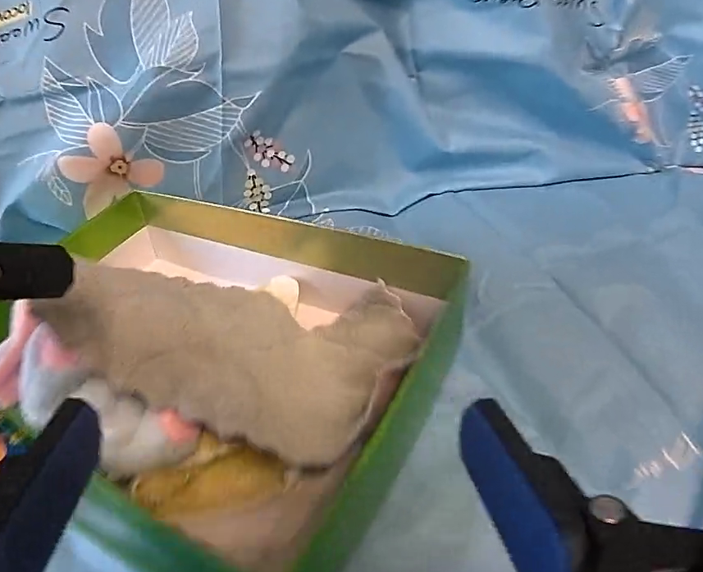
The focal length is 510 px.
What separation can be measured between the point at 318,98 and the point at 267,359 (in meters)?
0.27

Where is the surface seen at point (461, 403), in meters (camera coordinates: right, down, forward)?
(0.068, 0.071, 0.297)

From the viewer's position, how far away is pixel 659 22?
1.445 ft

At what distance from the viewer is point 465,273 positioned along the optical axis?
267 mm

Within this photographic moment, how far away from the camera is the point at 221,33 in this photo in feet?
1.15

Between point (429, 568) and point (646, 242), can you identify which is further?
point (646, 242)

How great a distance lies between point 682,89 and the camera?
485 millimetres

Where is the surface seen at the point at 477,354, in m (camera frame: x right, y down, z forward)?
(0.085, 0.046, 0.329)

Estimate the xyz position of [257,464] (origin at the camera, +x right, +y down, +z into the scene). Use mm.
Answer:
(-44, 88, 232)

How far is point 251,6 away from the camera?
0.35 metres

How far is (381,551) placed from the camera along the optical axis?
0.22 meters

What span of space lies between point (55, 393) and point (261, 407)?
9.5cm

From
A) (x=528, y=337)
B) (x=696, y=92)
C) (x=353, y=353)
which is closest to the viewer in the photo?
(x=353, y=353)

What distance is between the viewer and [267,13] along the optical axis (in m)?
0.36

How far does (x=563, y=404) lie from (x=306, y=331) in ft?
0.56

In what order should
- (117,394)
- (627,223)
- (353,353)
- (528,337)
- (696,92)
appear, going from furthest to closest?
(696,92) > (627,223) > (528,337) > (353,353) > (117,394)

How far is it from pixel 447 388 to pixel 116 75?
343 millimetres

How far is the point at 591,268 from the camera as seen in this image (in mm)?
377

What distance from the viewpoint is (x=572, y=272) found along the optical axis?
0.38 metres

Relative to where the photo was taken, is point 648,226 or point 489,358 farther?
point 648,226

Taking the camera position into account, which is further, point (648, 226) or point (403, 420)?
point (648, 226)

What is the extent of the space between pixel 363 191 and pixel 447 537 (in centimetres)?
34.5

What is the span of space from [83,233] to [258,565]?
0.27m
